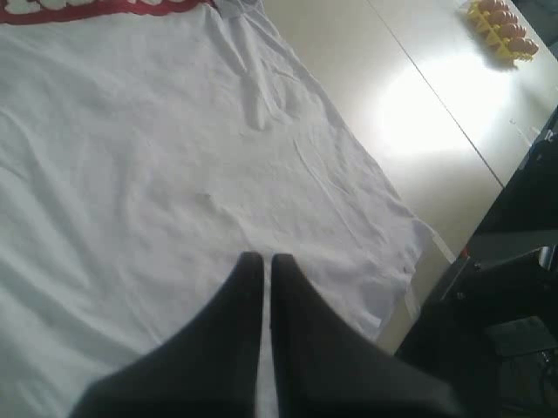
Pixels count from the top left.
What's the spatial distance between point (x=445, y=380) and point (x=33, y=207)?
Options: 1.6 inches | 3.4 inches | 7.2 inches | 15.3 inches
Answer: 15.3 inches
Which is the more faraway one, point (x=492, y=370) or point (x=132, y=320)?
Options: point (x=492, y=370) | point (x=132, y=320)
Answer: point (x=492, y=370)
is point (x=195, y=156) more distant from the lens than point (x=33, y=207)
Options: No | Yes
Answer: Yes
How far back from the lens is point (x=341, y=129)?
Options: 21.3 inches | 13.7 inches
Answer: 21.3 inches
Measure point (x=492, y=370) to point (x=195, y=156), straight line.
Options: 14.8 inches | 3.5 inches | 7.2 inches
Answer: 14.8 inches
